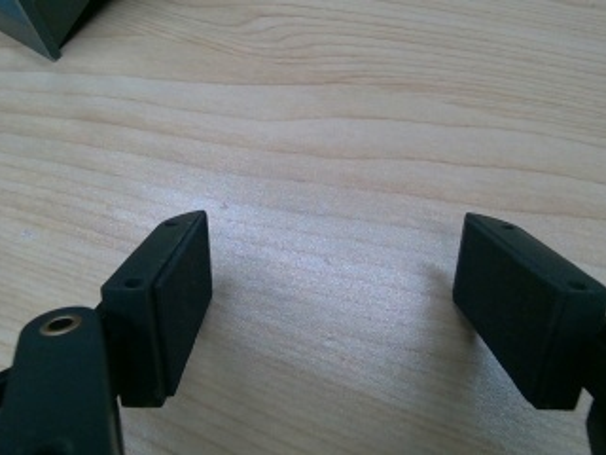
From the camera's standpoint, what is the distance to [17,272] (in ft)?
0.354

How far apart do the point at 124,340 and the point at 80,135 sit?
0.304ft

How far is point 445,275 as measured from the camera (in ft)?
0.360

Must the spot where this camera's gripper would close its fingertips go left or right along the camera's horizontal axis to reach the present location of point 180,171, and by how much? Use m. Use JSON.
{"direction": "left", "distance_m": 0.045}

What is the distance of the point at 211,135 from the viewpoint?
132mm

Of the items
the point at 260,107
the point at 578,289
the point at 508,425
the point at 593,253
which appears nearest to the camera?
the point at 578,289

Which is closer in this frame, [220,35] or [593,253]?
[593,253]

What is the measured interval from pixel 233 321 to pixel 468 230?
0.059 m

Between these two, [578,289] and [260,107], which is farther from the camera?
[260,107]

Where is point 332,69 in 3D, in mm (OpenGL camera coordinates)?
(11, 57, -148)

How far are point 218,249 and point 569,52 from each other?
150 millimetres

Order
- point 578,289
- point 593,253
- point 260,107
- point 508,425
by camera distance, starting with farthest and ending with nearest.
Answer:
point 260,107 → point 593,253 → point 508,425 → point 578,289

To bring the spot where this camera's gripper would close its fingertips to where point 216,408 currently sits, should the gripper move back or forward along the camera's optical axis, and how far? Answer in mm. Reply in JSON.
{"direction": "back", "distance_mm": 20}

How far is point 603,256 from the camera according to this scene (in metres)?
0.114

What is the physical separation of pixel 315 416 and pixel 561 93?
136 mm

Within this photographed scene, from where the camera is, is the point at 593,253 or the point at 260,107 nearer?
the point at 593,253

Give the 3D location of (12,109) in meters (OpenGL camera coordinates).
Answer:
(-0.097, 0.040, -0.136)

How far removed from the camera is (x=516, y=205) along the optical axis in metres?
0.121

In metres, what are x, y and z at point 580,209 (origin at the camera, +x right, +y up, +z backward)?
(0.082, 0.005, -0.121)

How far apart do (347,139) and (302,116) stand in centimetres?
1.7

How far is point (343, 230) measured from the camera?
0.116m

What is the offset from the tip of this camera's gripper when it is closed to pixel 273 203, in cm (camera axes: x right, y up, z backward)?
(-1.7, 1.3, -0.7)

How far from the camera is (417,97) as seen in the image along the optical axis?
0.464ft

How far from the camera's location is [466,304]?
99mm

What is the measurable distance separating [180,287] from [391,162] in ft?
0.261

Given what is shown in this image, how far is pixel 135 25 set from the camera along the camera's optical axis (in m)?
0.158

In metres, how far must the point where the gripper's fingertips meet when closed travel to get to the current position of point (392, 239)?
0.017
